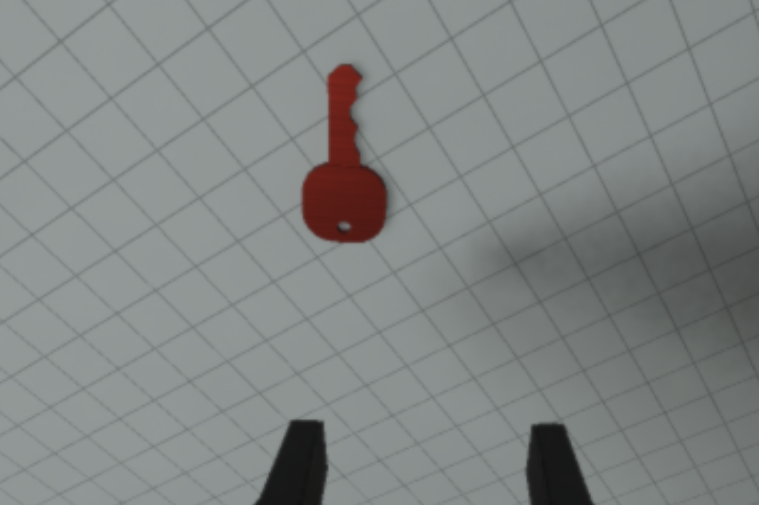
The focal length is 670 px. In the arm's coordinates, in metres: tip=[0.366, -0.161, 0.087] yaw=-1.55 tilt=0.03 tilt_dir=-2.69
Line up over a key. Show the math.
Key: at (344, 173)
Spot straight below the gripper: (427, 253)
Error right in the image ≈ -0.023 m
Error up in the image ≈ 0.027 m
Image right, in the arm's axes = (cos(yaw), sin(yaw)) = (cos(-1.55), sin(-1.55)) = (0.021, -1.000)
Image up, in the arm's axes = (-sin(yaw), cos(yaw)) = (1.000, 0.021)
Move = error right × image right + error up × image up = -0.023 × (0.021, -1.000) + 0.027 × (1.000, 0.021) = (0.027, 0.024) m
Goal = tip + move = (0.366, -0.161) + (0.027, 0.024) = (0.393, -0.137) m
Distance to move = √(0.027² + 0.024²) = 0.036 m
Lined up to begin with (within 0.02 m)? 0.036 ≥ 0.02, so no
